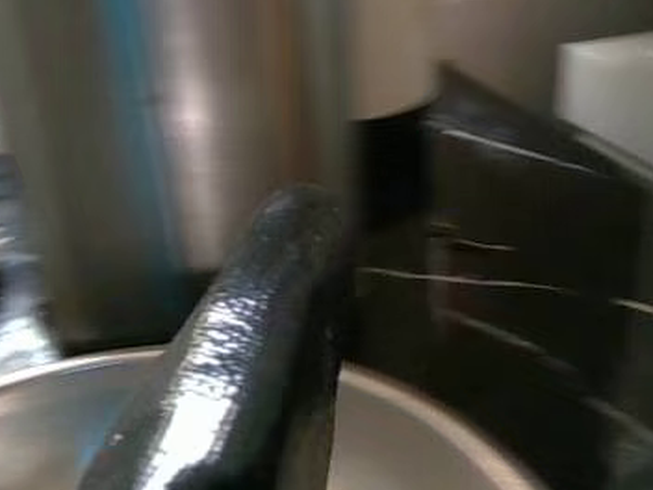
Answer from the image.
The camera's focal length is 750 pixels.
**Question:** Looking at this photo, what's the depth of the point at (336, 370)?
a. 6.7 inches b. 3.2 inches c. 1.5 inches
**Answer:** b.

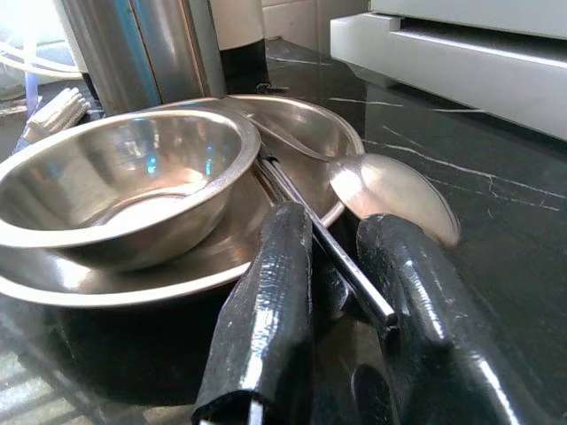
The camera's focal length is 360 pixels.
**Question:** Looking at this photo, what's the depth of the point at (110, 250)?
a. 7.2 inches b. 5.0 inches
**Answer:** b.

